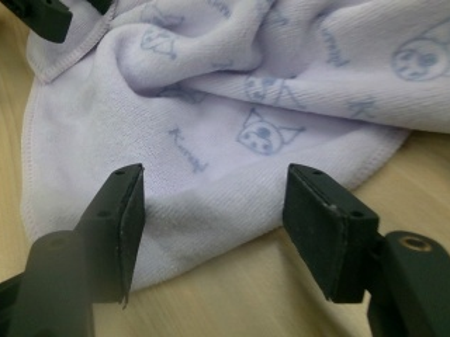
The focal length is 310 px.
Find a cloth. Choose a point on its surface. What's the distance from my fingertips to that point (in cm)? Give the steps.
Where the fingertips would meet: at (212, 186), depth ≈ 11.2 cm
Cloth: at (215, 90), depth ≈ 15.4 cm
Forward = object depth − fingertip depth = 15.4 − 11.2 = 4.2 cm
Right of the fingertips ≈ 0.5 cm
Down from the fingertips ≈ -4.6 cm
Distance = √(forward² + right² + down²) = √(4.2² + 0.5² + (-4.6)²) = 6.2 cm
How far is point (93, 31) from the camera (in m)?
0.19
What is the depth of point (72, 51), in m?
0.19
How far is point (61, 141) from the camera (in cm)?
16.0
